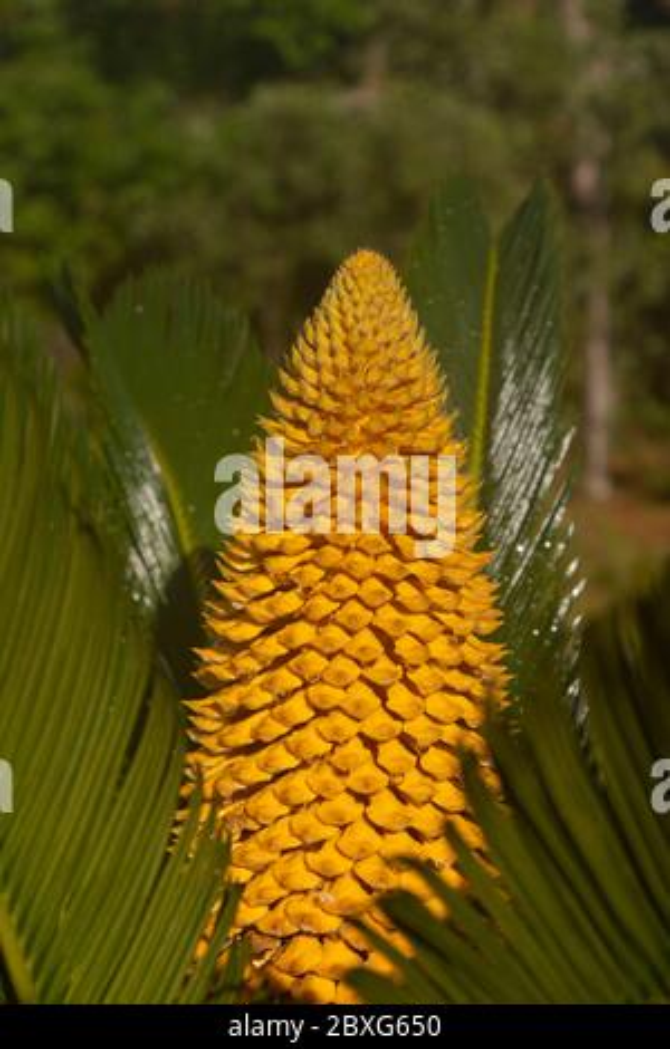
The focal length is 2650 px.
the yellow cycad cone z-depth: 1.43 m
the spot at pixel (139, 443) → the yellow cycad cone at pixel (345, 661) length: 0.57 m
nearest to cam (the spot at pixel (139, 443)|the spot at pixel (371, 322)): the spot at pixel (371, 322)
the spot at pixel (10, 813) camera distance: 1.38 m
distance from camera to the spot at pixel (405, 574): 1.44 m
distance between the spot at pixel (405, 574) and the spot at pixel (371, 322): 0.14 m
